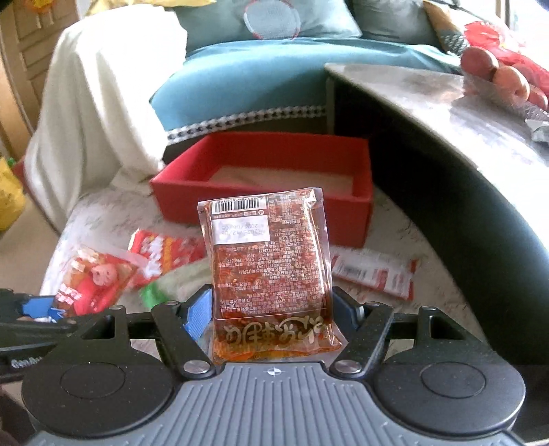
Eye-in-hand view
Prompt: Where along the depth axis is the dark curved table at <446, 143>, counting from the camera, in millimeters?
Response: roughly 191 mm

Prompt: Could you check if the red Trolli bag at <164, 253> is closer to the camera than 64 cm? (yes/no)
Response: yes

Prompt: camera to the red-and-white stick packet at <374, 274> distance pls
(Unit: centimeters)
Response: roughly 25.1 cm

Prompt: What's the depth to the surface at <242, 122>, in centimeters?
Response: roughly 42.4 cm

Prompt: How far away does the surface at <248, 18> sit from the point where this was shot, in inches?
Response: roughly 26.8 in

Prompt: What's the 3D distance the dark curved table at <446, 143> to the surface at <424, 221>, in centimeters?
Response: roughly 11.7 cm

